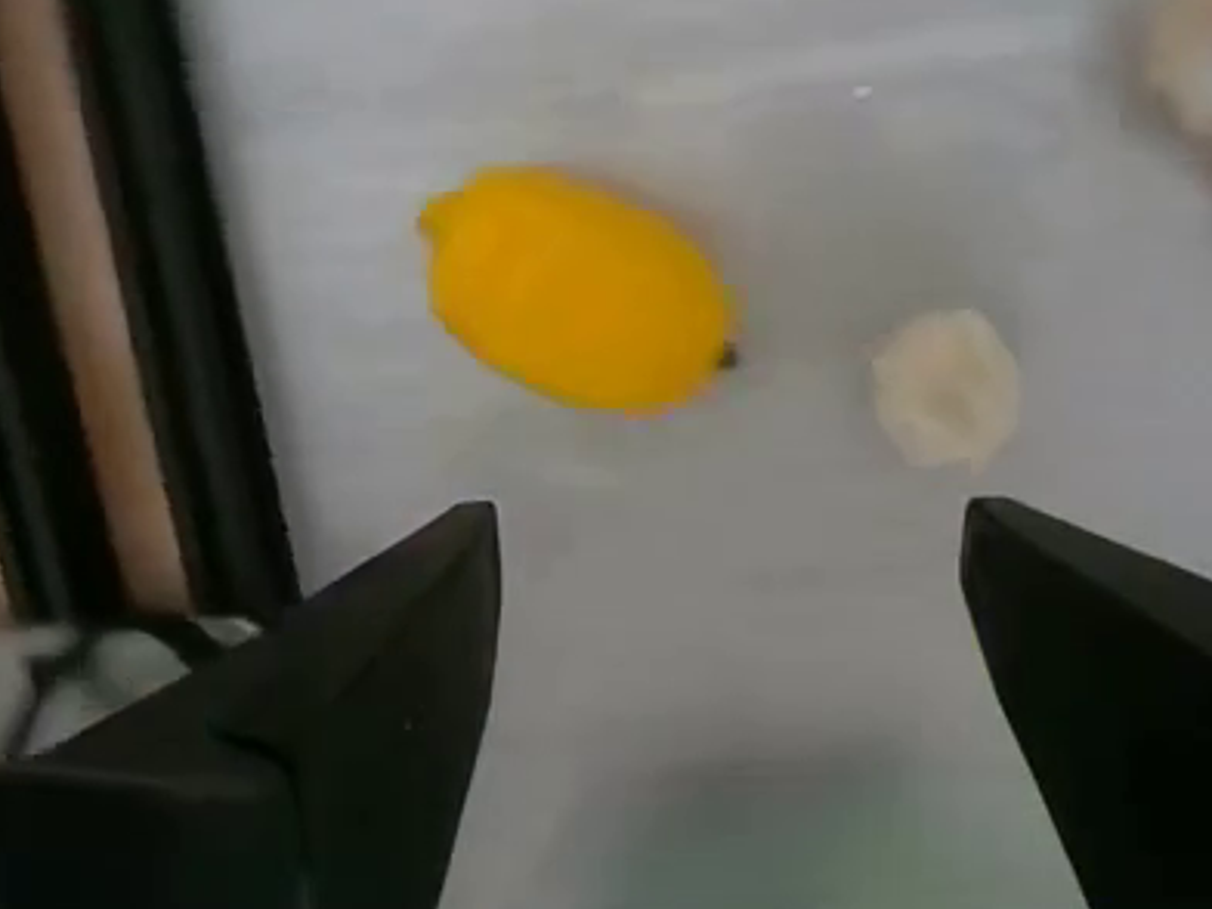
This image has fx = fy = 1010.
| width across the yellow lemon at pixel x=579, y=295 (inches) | 2 |
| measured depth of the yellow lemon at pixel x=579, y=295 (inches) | 8 |
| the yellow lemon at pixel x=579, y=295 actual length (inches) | 3 |
